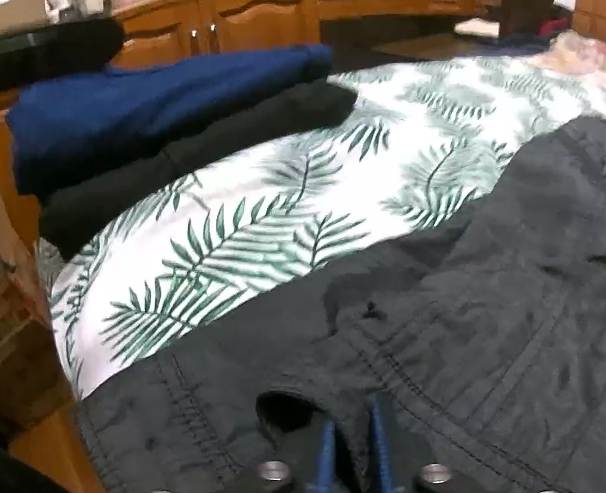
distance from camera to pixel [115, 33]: 8.1 cm
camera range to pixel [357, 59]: 126.8 cm
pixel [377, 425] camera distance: 9.2 cm
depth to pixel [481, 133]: 35.1 cm
